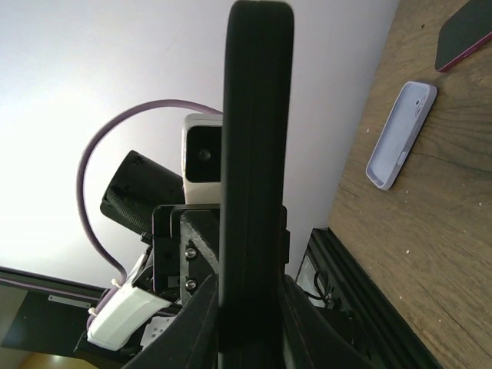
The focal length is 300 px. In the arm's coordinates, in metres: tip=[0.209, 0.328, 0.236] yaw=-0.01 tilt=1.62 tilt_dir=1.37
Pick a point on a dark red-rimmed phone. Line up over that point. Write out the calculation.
Dark red-rimmed phone: pixel (465, 31)
Where the gripper would land: right of the image
Offset right in the image ≈ 0.206 m, ignoring height (the point only appears left of the landing spot because of the viewpoint)
Offset up in the image ≈ 0.293 m
Image right, in the arm's axes = (cos(yaw), sin(yaw)) = (cos(-0.01), sin(-0.01)) = (1.000, -0.010)
Image up, in the arm's axes = (-sin(yaw), cos(yaw)) = (0.010, 1.000)
Move = offset right × image right + offset up × image up = 0.206 × (1.000, -0.010) + 0.293 × (0.010, 1.000) = (0.209, 0.291) m
Target = tip + move = (0.209, 0.328) + (0.209, 0.291) = (0.418, 0.619) m
Distance to move = √(0.209² + 0.291²) = 0.358 m
Already lined up (within 0.02 m)? 0.358 ≥ 0.02, so no
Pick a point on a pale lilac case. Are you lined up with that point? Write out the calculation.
Pale lilac case: pixel (400, 134)
Where the gripper would land: right of the image
Offset right in the image ≈ 0.079 m, ignoring height (the point only appears left of the landing spot because of the viewpoint)
Offset up in the image ≈ 0.356 m
Image right, in the arm's axes = (cos(yaw), sin(yaw)) = (cos(-0.01), sin(-0.01)) = (1.000, -0.010)
Image up, in the arm's axes = (-sin(yaw), cos(yaw)) = (0.010, 1.000)
Move = offset right × image right + offset up × image up = 0.079 × (1.000, -0.010) + 0.356 × (0.010, 1.000) = (0.083, 0.355) m
Target = tip + move = (0.209, 0.328) + (0.083, 0.355) = (0.292, 0.683) m
Distance to move = √(0.083² + 0.355²) = 0.365 m
Lined up (within 0.02 m)? 0.365 ≥ 0.02, so no
